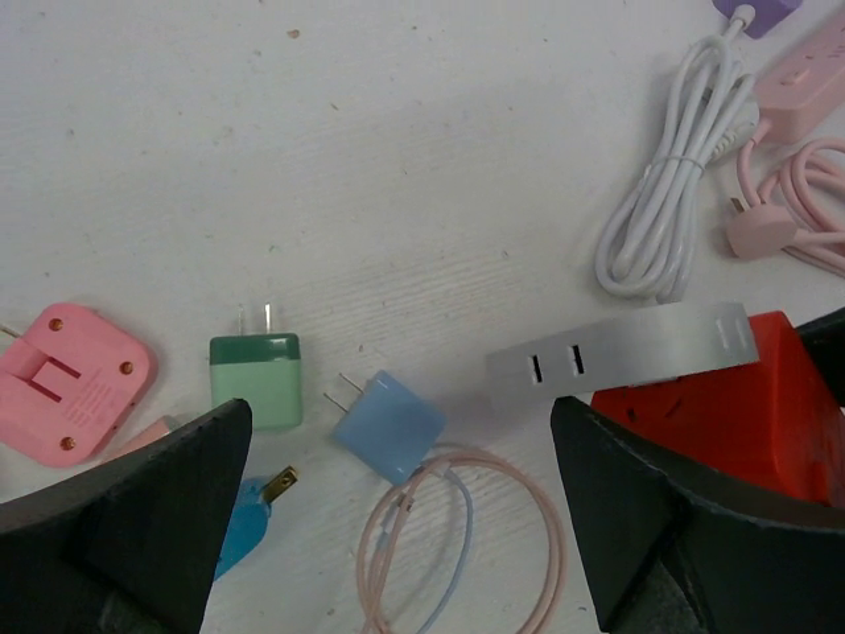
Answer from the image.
**To tow the plug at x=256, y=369 over to the pink adapter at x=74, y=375, which way should the robot drag it, right or left?**
Left.

**If the camera pans right, does the pink adapter leave the frame earlier or later than whatever is at the centre right now?**
Earlier.

**If the plug is the target, which direction of camera turn would worsen the aim, right or left?**
Right.

